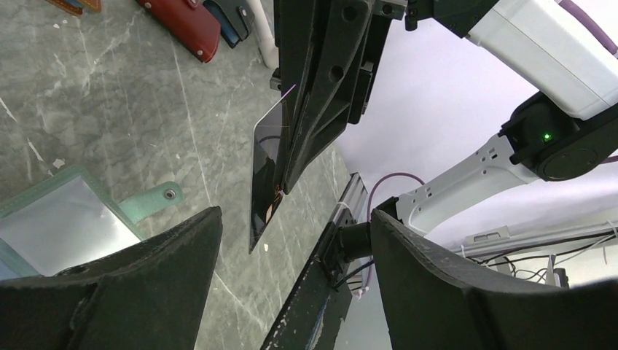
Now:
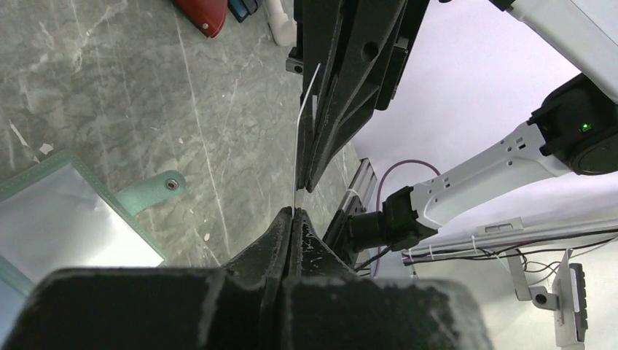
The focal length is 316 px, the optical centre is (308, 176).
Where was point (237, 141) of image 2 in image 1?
[230, 157]
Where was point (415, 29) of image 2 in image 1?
[378, 55]
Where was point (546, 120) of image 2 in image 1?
[514, 132]
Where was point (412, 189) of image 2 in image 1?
[397, 200]
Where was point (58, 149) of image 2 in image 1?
[69, 164]
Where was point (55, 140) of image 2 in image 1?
[66, 156]
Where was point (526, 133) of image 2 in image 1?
[497, 144]
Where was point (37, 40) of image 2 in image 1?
[52, 69]
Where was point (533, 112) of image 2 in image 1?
[503, 125]
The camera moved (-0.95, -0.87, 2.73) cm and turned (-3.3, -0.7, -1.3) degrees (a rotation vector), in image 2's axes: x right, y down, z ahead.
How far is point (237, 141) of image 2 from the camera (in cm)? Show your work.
Same point in image 1: (230, 157)
Lens distortion: small
Corrected for the turn = (230, 157) rotated by (3.3, 0.7, 1.3) degrees = (234, 137)
Disparity in y = 137 - 141 = -4 px, too small to triangulate
Estimated depth ≈ 37.7 cm
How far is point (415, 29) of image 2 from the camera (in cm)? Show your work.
Same point in image 1: (378, 55)
Lens distortion: small
Corrected for the turn = (378, 55) rotated by (3.3, 0.7, 1.3) degrees = (387, 35)
Disparity in x = 387 - 415 = -28 px
Pixels from centre = 387 - 308 = 79 px
Depth = (focal length * move right - pixels from centre * move ahead) / disparity = (316 * (-0.95) - 79 * 2.73) / (-28) = (-300.2 - 215.67) / (-28) = -515.87 / (-28) = 18.4 cm
